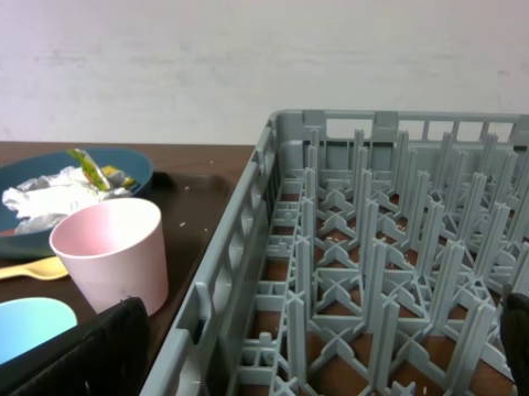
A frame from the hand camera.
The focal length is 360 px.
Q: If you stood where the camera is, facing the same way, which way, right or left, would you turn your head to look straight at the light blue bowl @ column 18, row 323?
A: Left.
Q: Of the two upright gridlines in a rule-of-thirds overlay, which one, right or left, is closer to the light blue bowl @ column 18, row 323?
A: Left.
